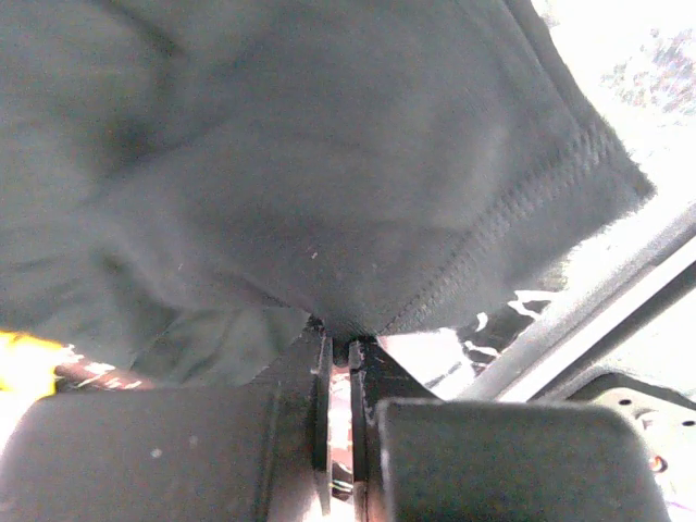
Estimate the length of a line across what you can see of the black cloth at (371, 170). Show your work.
Actual size ~ 23.9 cm
Endpoints: (10, 170), (637, 170)
Size in the image = 637 - 10 = 627 px
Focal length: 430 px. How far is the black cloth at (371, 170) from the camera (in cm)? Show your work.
Depth = focal length * actual size / size in the image = 430 * 23.9 / 627 = 16.4 cm
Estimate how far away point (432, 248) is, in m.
0.170
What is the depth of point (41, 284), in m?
0.208
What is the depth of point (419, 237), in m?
0.168
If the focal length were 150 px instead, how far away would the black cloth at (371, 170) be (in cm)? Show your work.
Depth = focal length * actual size / size in the image = 150 * 23.9 / 627 = 5.7 cm
